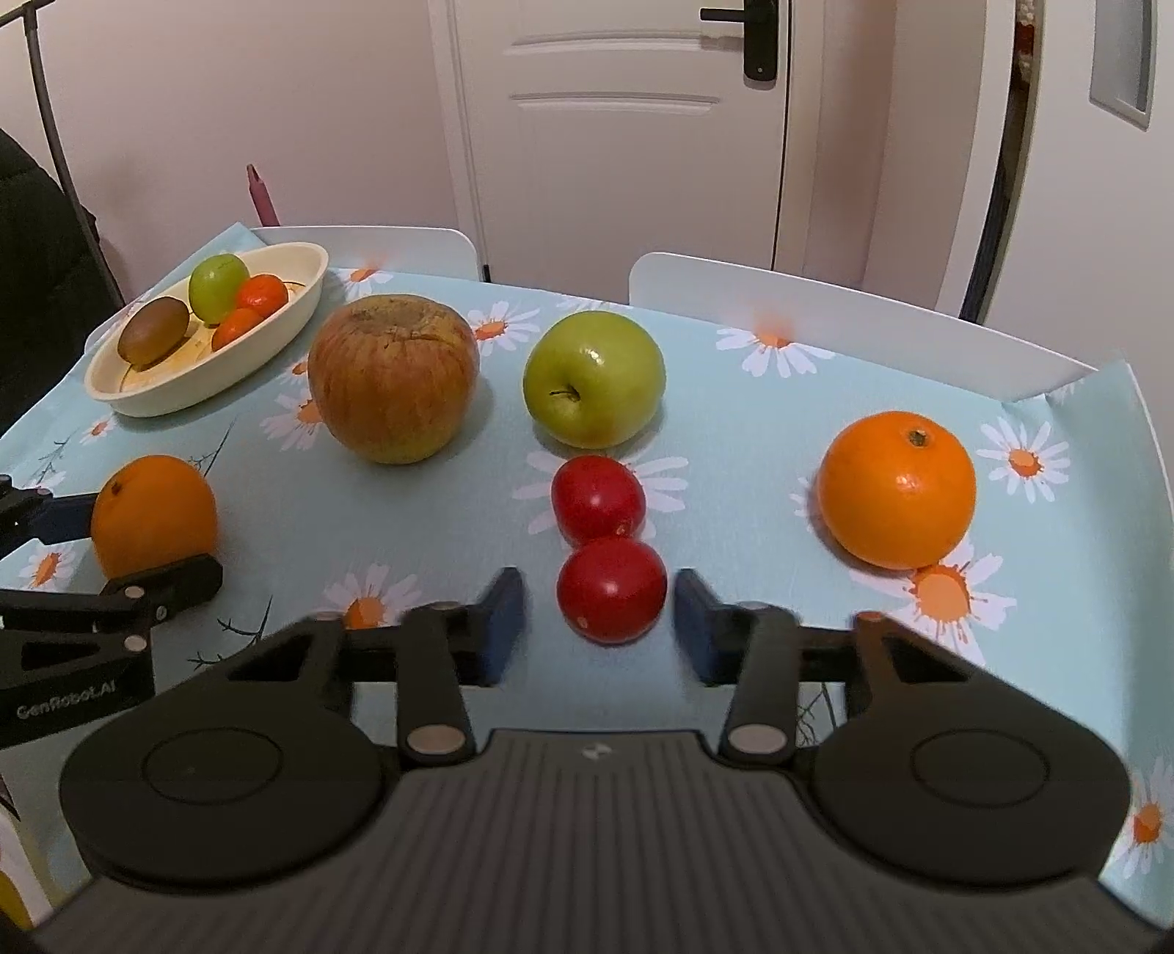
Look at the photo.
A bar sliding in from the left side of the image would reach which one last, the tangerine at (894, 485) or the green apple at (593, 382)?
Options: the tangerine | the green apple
the tangerine
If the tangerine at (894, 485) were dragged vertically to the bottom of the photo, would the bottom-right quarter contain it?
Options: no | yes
yes
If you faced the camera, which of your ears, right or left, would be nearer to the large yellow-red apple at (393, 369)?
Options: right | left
right
